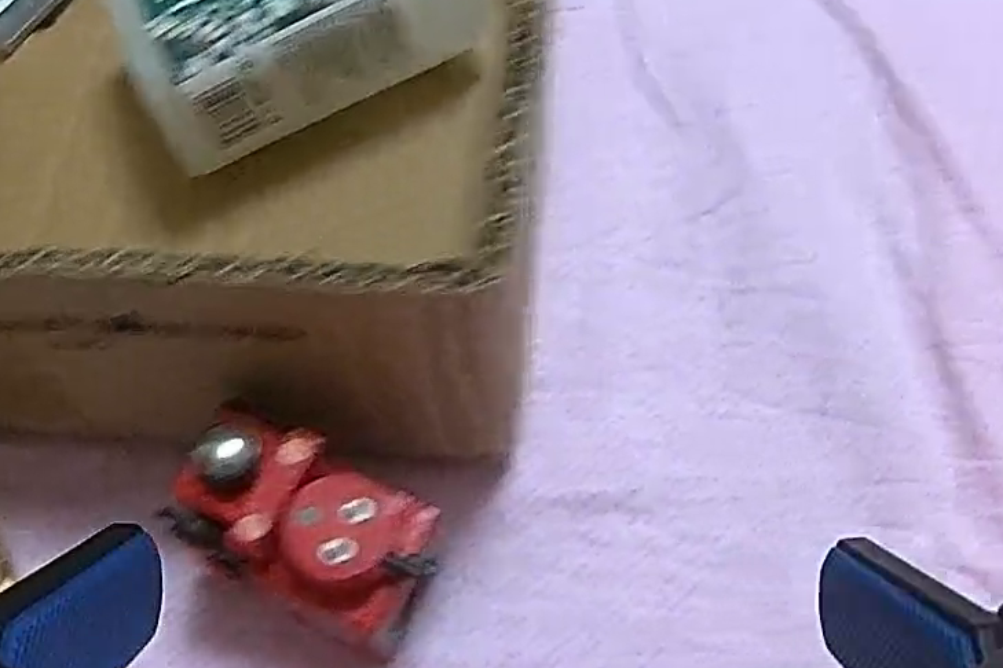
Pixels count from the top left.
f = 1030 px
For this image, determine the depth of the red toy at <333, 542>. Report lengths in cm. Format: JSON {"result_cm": 17.8}
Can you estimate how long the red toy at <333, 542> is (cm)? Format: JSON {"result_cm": 5.0}
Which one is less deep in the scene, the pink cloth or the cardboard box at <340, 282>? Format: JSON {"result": "cardboard box"}
